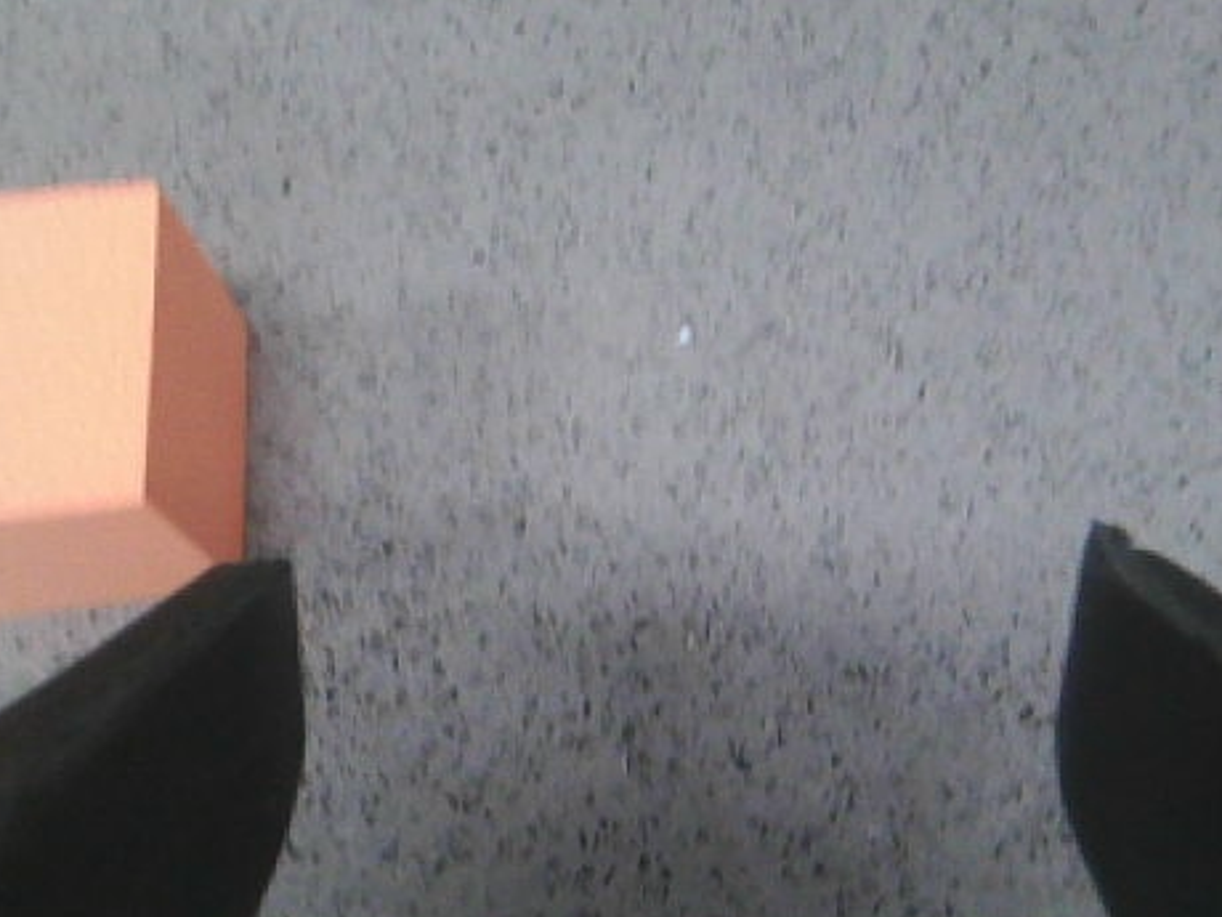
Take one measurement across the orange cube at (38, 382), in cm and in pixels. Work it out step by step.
Physical size ~ 8.0 cm
Edge pixels: (38, 190), (38, 610)
Apparent size = 610 - 190 = 420 px
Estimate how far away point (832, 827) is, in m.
0.246
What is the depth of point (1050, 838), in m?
0.246
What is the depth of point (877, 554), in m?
0.269
